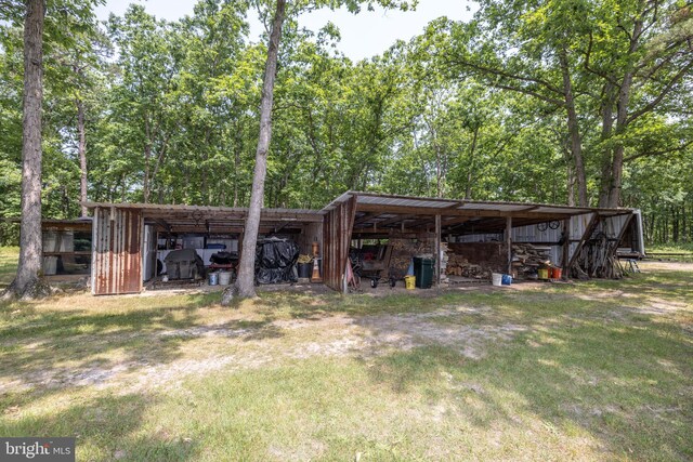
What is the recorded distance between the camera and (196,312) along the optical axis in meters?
6.35

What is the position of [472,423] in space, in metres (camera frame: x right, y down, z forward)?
(1.13, 1.73, 2.51)

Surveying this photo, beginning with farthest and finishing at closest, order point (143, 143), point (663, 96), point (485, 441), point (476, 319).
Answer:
point (143, 143) > point (663, 96) > point (476, 319) > point (485, 441)

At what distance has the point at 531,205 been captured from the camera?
9352mm

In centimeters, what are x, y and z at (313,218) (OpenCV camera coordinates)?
(-130, -51, 1102)

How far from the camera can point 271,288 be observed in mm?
9453

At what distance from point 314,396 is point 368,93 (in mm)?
17146

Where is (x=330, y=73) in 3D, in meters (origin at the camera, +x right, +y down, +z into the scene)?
(-0.90, -9.02, 15.98)

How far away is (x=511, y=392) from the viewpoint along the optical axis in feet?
9.89

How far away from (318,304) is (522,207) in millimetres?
7693

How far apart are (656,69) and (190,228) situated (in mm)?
21418

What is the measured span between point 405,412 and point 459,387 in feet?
2.75

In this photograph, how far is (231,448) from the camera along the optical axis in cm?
215

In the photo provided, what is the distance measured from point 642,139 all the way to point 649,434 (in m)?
14.3

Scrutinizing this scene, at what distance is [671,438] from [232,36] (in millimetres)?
21006

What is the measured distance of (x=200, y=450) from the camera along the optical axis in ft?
7.01

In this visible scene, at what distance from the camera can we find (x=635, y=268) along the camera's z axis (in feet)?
47.6

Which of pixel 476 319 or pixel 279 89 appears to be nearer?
pixel 476 319

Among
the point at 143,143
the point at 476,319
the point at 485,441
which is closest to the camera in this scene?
the point at 485,441

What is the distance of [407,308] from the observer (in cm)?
681

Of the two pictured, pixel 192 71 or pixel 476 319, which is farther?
pixel 192 71

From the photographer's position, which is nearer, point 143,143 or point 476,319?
point 476,319

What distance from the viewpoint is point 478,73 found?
13.6m
